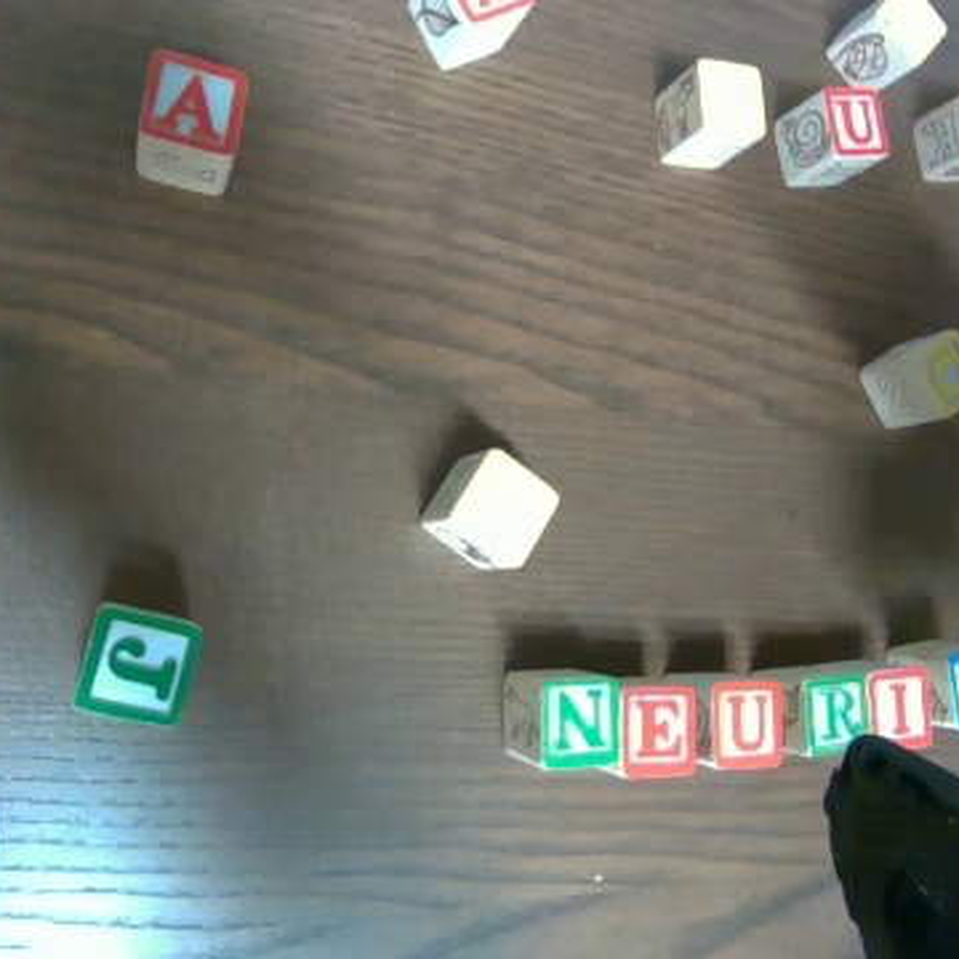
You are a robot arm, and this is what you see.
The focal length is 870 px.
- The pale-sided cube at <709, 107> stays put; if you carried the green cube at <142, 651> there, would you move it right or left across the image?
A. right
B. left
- A
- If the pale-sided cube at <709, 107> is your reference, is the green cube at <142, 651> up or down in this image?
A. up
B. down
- B
